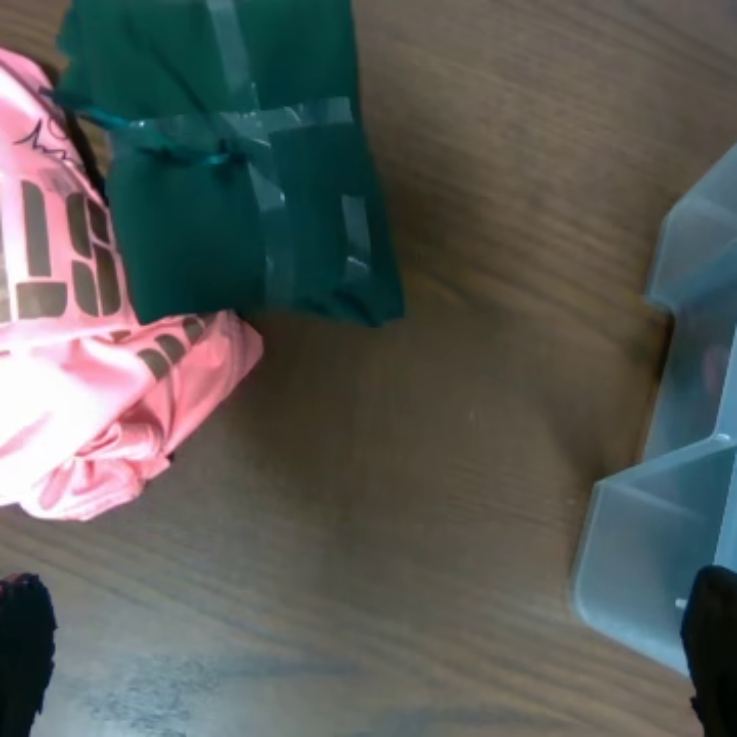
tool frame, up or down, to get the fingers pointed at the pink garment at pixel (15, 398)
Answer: Shift down.
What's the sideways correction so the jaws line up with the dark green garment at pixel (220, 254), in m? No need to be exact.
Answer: I'd say 0.06 m to the left.
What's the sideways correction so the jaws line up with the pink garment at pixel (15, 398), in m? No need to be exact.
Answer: I'd say 0.13 m to the left.
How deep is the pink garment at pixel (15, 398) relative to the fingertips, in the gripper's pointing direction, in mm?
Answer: Roughly 158 mm.
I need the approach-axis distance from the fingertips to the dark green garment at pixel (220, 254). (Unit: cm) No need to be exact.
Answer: Approximately 20 cm.
